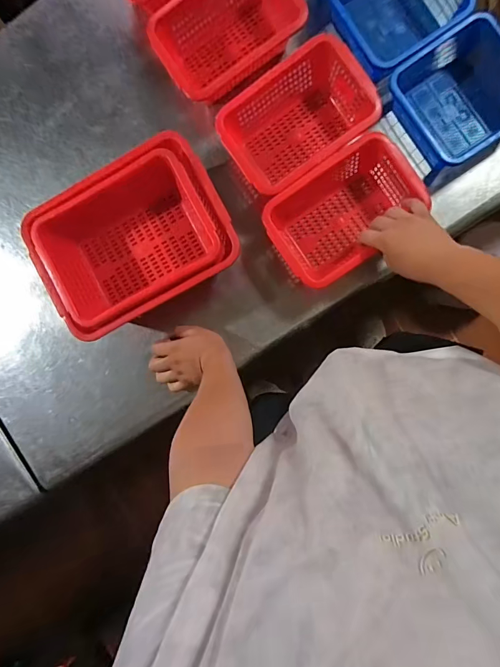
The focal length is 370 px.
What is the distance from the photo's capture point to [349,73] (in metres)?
0.565

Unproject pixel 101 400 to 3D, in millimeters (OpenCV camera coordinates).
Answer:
(-276, 125, 683)

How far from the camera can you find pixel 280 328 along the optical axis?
658 millimetres

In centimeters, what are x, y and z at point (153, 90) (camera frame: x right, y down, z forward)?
(-17.8, -44.7, 67.4)

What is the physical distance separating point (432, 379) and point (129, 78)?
721 mm

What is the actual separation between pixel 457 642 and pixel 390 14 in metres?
0.839

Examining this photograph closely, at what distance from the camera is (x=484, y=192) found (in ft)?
2.024

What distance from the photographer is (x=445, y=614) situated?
0.157 metres

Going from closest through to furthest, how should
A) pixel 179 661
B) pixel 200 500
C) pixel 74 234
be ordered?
pixel 179 661 → pixel 200 500 → pixel 74 234

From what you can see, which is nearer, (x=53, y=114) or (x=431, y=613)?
(x=431, y=613)

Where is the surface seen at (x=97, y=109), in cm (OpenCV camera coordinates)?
(-28.0, -41.2, 67.3)

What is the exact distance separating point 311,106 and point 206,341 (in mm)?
443

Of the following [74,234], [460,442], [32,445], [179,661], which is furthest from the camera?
[32,445]

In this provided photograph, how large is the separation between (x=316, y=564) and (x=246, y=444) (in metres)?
0.225

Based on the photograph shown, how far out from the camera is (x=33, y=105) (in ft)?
2.296

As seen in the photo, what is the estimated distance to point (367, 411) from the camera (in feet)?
1.011

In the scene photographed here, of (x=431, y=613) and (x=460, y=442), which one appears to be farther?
(x=460, y=442)

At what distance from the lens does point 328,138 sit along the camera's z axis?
63.4cm

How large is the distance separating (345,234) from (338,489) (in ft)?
1.583

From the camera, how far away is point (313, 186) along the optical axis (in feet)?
2.040

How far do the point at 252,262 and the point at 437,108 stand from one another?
0.402m

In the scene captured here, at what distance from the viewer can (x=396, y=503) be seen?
0.224 m
